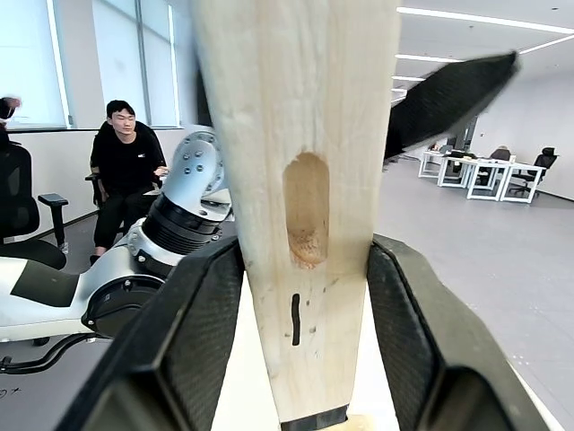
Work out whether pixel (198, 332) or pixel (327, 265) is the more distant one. pixel (327, 265)
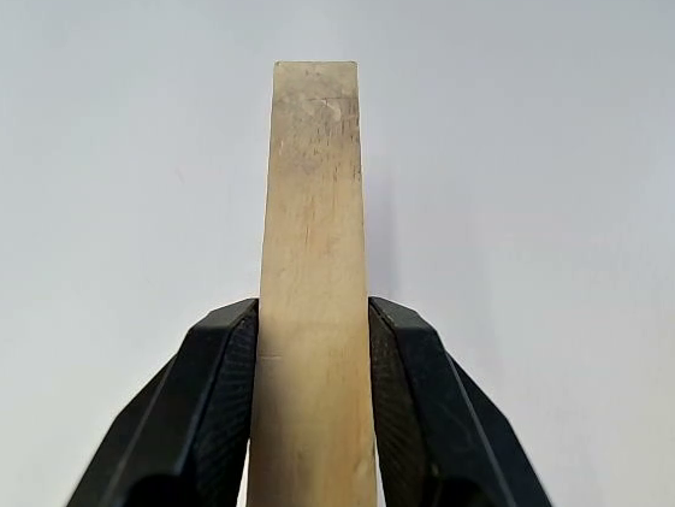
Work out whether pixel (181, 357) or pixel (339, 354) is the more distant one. pixel (339, 354)
